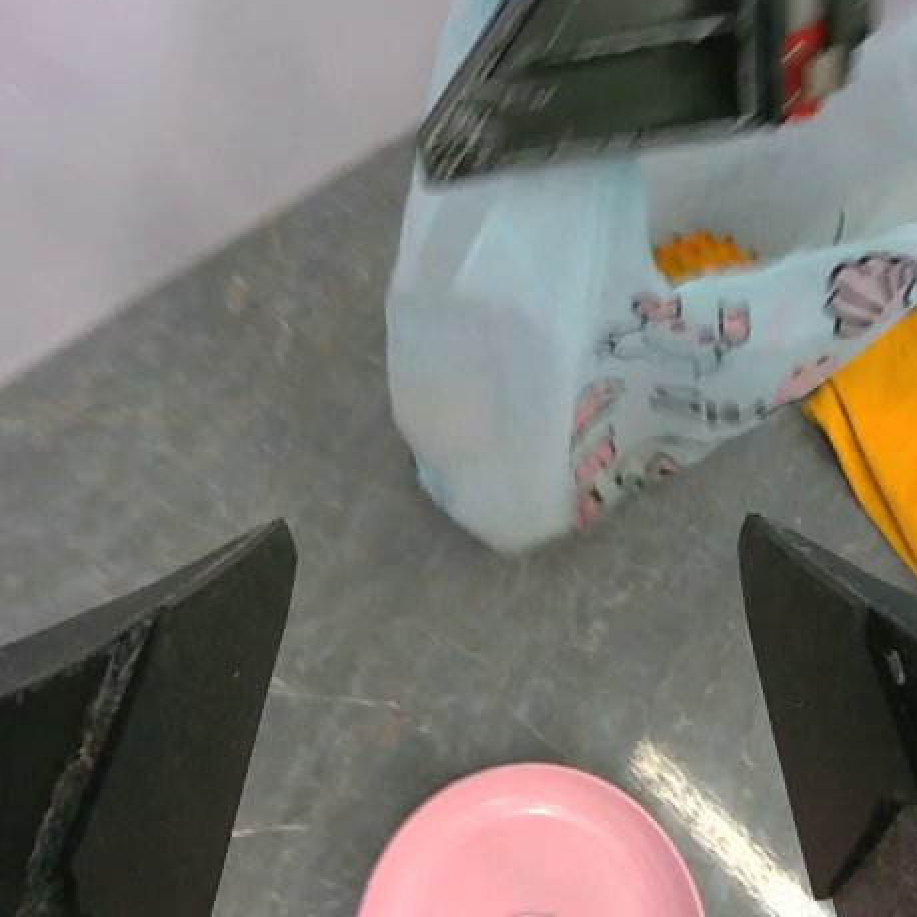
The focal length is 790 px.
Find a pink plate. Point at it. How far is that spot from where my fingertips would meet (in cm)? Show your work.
Where the fingertips would meet: at (515, 537), depth ≈ 14.9 cm
Pink plate: at (523, 837), depth ≈ 47.5 cm
Ahead = object depth - fingertip depth = 47.5 - 14.9 = 32.6 cm
Right of the fingertips ≈ 0.1 cm
Down from the fingertips ≈ 22.4 cm
Total distance = sqrt(ahead^2 + right^2 + down^2) = sqrt(32.6^2 + 0.1^2 + 22.4^2) = 39.6 cm
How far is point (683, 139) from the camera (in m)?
0.19
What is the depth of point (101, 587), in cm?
53.9
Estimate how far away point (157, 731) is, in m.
0.09
